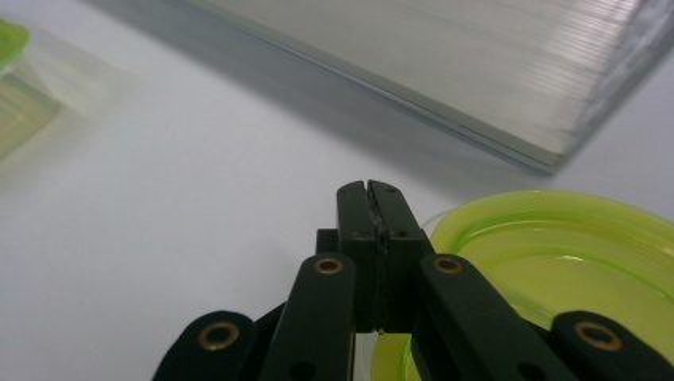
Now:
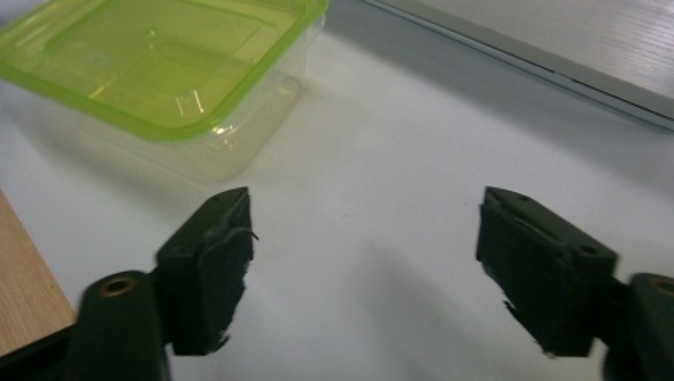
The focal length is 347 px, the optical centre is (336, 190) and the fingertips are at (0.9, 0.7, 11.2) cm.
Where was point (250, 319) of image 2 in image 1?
out of view
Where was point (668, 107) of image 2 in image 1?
[543, 154]
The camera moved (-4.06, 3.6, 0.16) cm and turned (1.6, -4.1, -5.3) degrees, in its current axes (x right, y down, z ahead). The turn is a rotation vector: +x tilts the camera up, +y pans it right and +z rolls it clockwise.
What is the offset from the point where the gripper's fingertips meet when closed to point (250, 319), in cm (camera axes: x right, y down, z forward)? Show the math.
Same point in image 1: out of view, so can't triangulate
Depth ≈ 14.0 cm
Right of the camera = (x − centre x) × depth / focal length = (250 − 336) × 14.0 / 347 = -3.5 cm
Down from the camera = (y − centre y) × depth / focal length = (319 − 190) × 14.0 / 347 = 5.2 cm
Offset = (right, down, depth) − fingertips = (-3.5, 5.2, 14.0) − (0.9, 0.7, 11.2) = (-4.4, 4.5, 2.8) cm
Between the fingers? no
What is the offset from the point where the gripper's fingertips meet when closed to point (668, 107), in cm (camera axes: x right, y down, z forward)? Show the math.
Same point in image 1: (543, 154)
Lens distortion: small
With the camera's turn undone = (543, 154) rotated by (-1.6, 4.1, 5.3) degrees = (580, 184)
Shift in x = 580 − 668 = -88 px
Pixels from centre = 580 − 336 = 244 px
Depth = (focal length × move right − pixels from centre × move ahead) / shift = (347 × (-4.06) − 244 × 0.16) / (-88) = (-1408.82 − 39.04) / (-88) = -1447.86 / (-88) = 16.5 cm
Right of the camera = (x − centre x) × depth / focal length = (668 − 336) × 16.5 / 347 = 15.8 cm
Down from the camera = (y − centre y) × depth / focal length = (107 − 190) × 16.5 / 347 = -3.9 cm
Offset = (right, down, depth) − fingertips = (15.8, -3.9, 16.5) − (0.9, 0.7, 11.2) = (14.9, -4.6, 5.3) cm
Between the fingers? no
